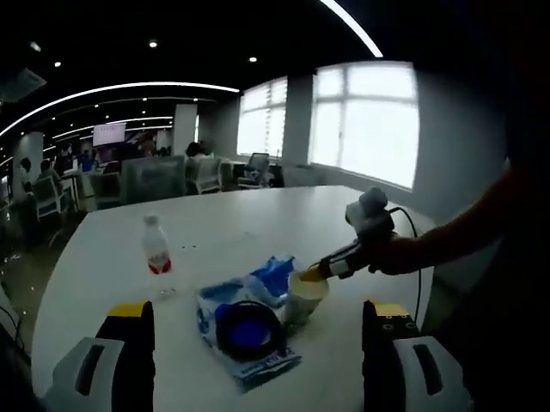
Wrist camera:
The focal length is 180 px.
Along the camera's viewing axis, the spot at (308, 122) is 2.586 m out.
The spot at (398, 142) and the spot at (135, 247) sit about 2.447 m from each other.
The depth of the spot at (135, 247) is 0.473 m.
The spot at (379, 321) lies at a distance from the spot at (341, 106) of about 2.785 m.
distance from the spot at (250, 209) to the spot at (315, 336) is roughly 0.612 m
